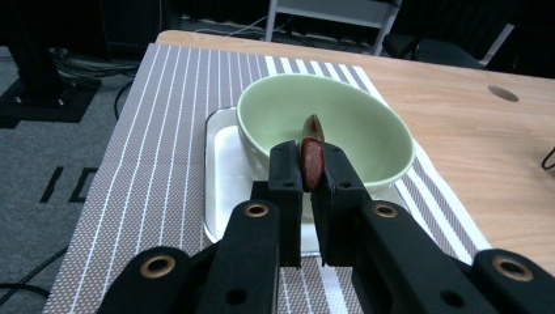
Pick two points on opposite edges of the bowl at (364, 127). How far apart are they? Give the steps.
Physical size ≈ 12.0 cm
Opposite edges: (239, 122), (413, 143)
Apparent size = √((413 - 239)² + (143 - 122)²) = 175 px
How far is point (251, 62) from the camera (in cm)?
38.4
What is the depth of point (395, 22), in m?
2.042
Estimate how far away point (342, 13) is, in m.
1.743
